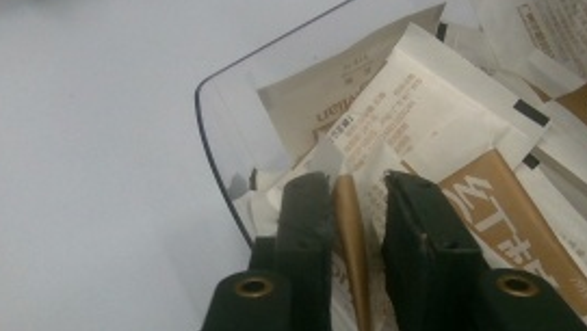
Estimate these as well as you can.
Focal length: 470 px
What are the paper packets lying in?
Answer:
A clear container
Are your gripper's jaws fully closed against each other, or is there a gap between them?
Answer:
There is a gap between the jaws.
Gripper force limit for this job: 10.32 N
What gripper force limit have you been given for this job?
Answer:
10.32 N
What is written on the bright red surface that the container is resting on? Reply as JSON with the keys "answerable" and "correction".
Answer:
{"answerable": false, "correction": "The surface is not bright red; it is a plain pale grey-white."}
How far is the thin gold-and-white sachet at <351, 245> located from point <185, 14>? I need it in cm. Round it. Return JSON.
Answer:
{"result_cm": 22}
